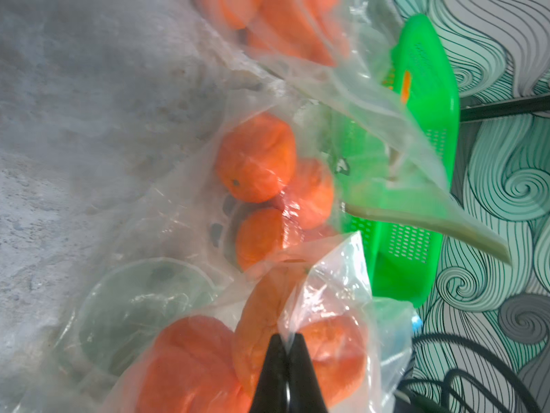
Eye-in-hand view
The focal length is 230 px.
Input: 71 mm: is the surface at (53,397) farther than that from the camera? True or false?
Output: true
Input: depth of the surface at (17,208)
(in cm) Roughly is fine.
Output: 15 cm
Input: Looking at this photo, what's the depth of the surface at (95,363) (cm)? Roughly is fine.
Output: 19 cm
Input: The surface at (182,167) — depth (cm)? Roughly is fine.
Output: 21 cm
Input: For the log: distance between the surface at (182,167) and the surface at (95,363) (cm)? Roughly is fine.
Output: 16 cm
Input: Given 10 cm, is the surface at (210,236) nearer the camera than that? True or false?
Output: false
